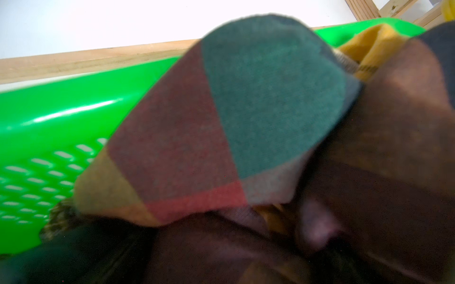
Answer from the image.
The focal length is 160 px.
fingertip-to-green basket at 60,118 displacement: 77 millimetres to the left, 62 millimetres up and 8 millimetres forward.
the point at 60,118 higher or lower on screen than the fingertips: Higher.
